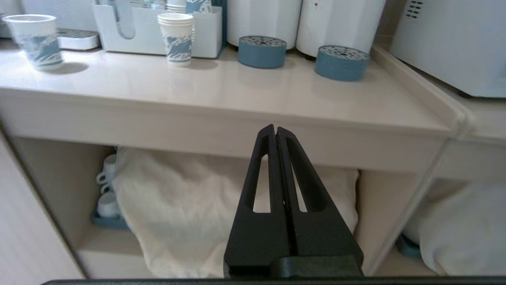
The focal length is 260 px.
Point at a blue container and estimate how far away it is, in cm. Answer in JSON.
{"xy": [341, 60], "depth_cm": 56.5}
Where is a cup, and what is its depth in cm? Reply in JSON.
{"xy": [32, 28], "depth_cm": 46.8}
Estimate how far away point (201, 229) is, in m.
0.752
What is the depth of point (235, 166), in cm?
73.0
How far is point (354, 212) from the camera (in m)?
0.728
